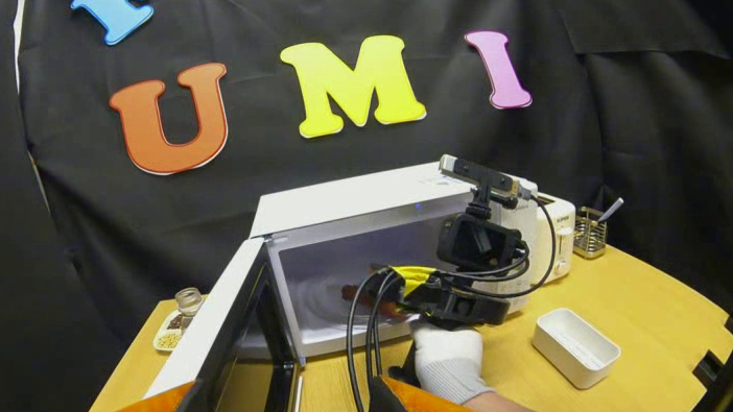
Prompt: Find the depth of the point at (428, 156).
(A) 206.5 cm (B) 136.2 cm (C) 89.8 cm
Response: (C)

Prompt: Verify: the point at (388, 61) has smaller depth from the camera than the point at (222, 37).
(A) Yes (B) No
Response: (B)

Prompt: Depth-wise, the point at (345, 234) or the point at (78, 360): which comes first?
(A) the point at (78, 360) (B) the point at (345, 234)
Response: (B)

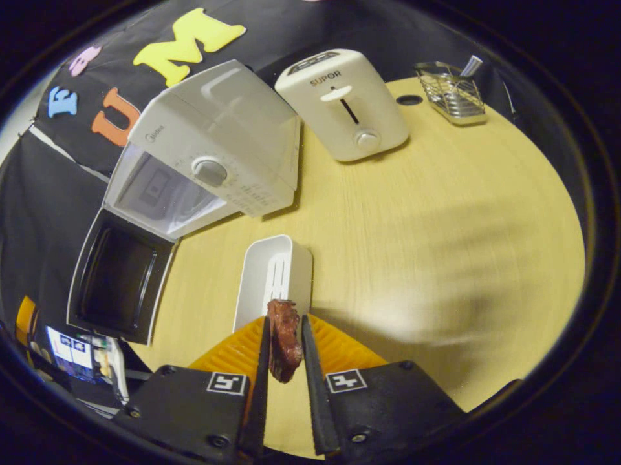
Prompt: Find the depth of the point at (190, 345).
(A) 13.9 cm (B) 27.9 cm
Response: (B)

Prompt: Verify: the point at (305, 157) has smaller depth from the camera than the point at (273, 254).
(A) Yes (B) No
Response: (B)

Prompt: Depth-wise, the point at (206, 145) or the point at (220, 343): which comes first?
(A) the point at (206, 145) (B) the point at (220, 343)
Response: (B)

